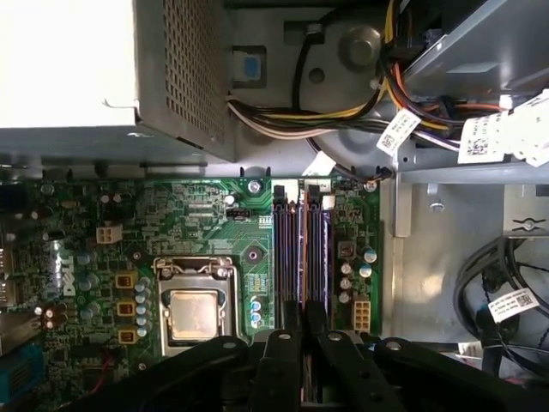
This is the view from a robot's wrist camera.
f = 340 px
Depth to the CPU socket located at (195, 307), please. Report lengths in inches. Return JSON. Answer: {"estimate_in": 8.5}
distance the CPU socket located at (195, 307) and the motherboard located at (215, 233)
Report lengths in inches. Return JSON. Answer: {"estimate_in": 1.9}
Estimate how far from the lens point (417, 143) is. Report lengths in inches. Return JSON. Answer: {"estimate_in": 8.4}
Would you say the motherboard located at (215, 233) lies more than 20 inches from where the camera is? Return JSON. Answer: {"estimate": false}
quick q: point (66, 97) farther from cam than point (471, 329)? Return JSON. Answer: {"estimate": false}
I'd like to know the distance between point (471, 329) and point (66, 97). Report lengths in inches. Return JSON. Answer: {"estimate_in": 10.1}
